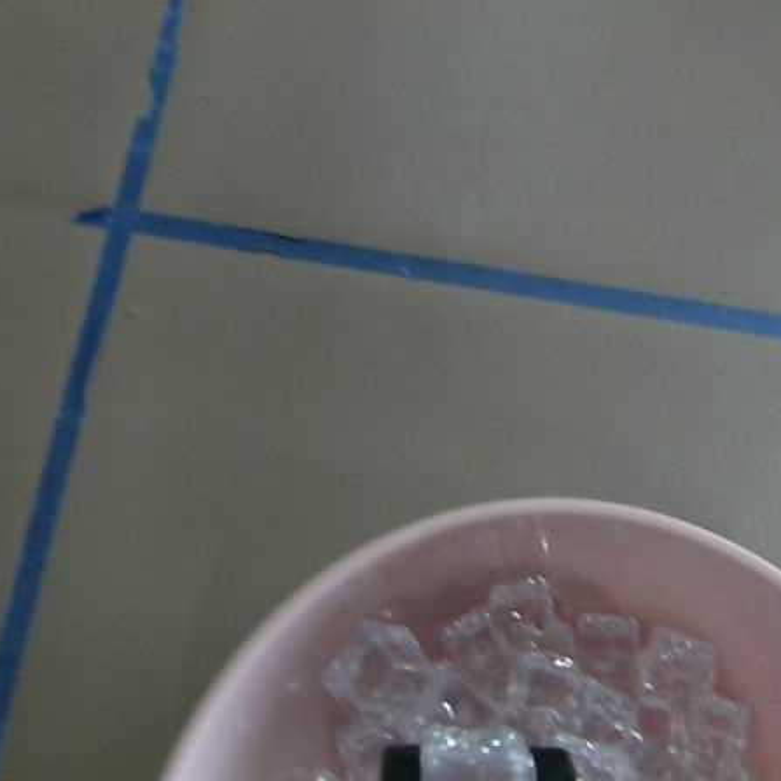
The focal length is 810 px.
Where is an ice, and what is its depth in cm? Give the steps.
Pixel: (453, 753)
Edge pixels: (421, 753), (530, 753)
Span in pixels = 530 - 421 = 109 px
Real span: about 2.2 cm
Distance = focal length * real span / span in pixels = 810 * 2.2 / 109 = 16.3 cm
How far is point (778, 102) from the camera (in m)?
0.351
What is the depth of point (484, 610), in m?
0.257
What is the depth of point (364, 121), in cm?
33.8
